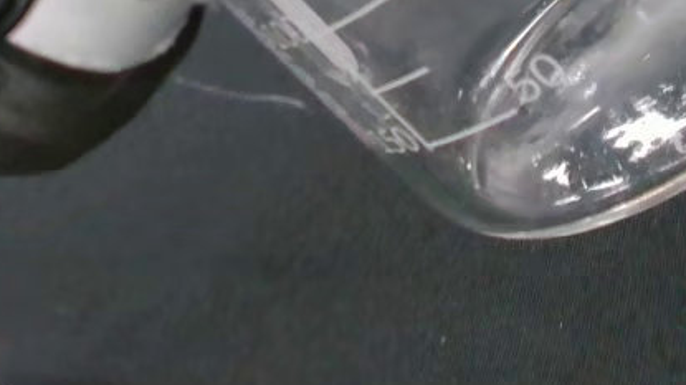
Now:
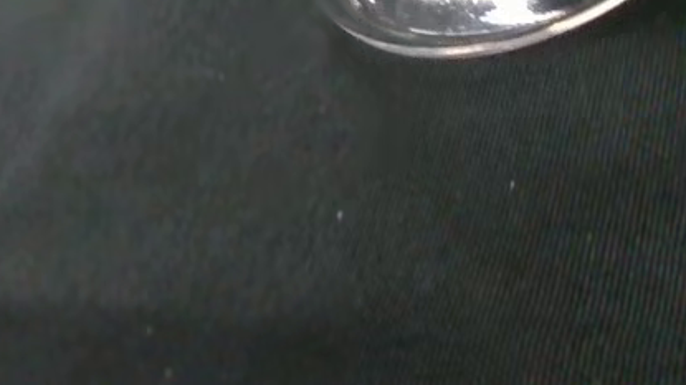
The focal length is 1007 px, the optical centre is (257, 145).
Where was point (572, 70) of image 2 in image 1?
[598, 247]
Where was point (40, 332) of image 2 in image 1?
out of view
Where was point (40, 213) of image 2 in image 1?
[215, 329]
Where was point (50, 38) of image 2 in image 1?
[205, 200]
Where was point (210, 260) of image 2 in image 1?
[352, 365]
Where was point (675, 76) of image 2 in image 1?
[665, 256]
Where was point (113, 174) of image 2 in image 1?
[270, 303]
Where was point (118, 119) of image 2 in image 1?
[269, 263]
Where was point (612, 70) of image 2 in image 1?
[624, 249]
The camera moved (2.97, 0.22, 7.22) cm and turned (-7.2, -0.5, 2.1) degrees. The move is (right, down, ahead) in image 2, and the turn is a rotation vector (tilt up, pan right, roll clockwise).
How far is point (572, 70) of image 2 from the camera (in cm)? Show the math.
Match in image 1: (598, 247)
Lens distortion: small
Corrected for the turn = (598, 247) rotated by (7.2, 0.5, -2.1) degrees = (608, 108)
Shift in y = 108 − 70 = 38 px
Pixels from centre = 108 − 145 = -37 px
Depth = (focal length × move down − pixels from centre × move ahead) ÷ shift = (1007 × 0.22 − (-37) × 7.22) ÷ 38 = (221.54 − (-267.14)) ÷ 38 = 488.68 ÷ 38 = 12.9 cm
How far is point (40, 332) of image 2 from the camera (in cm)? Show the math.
Match in image 1: out of view, so can't triangulate
Depth by eye ≈ 15.2 cm
